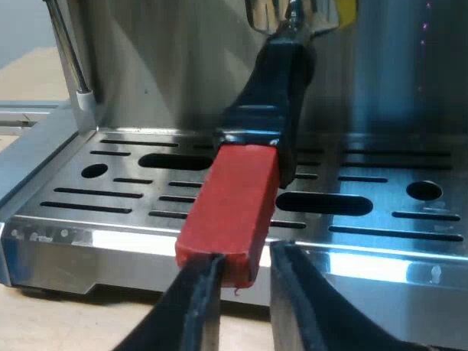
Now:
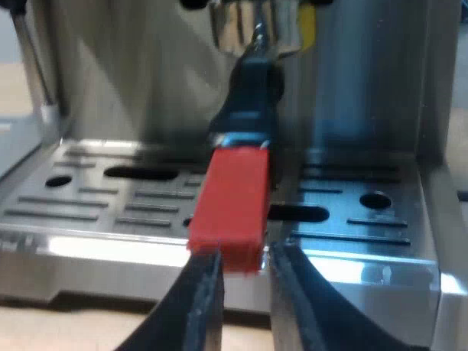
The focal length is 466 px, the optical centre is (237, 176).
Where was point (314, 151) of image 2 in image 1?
[356, 135]
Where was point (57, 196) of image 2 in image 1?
[93, 187]
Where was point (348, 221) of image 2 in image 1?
[393, 213]
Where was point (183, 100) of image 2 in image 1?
[217, 84]
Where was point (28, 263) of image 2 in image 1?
[64, 255]
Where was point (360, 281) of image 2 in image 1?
[406, 281]
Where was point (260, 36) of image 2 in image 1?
[294, 12]
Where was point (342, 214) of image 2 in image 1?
[386, 206]
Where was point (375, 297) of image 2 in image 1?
[422, 299]
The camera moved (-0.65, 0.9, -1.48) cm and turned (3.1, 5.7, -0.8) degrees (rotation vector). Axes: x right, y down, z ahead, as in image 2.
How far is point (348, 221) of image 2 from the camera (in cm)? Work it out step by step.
Same point in image 1: (393, 213)
Lens distortion: small
Corrected for the turn = (393, 213) rotated by (-3.1, -5.7, 0.8) degrees = (343, 239)
Parallax in y = 239 − 221 = 18 px
Pixels from centre = 239 − 176 = 63 px
Depth = (focal length × move down − pixels from centre × move ahead) / parallax = (466 × 0.9 − 63 × (-1.48)) / 18 = (419.4 − (-93.24)) / 18 = 512.64 / 18 = 28.5 cm
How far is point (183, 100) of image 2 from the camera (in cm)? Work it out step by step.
Same point in image 1: (217, 84)
Lens distortion: small
Corrected for the turn = (217, 84) rotated by (-3.1, -5.7, 0.8) degrees = (172, 109)
Parallax in x = 172 − 183 = -11 px
Pixels from centre = 172 − 237 = -65 px
Depth = (focal length × move right − pixels from centre × move ahead) / parallax = (466 × (-0.65) − (-65) × (-1.48)) / (-11) = (-302.9 − 96.2) / (-11) = -399.1 / (-11) = 36.3 cm
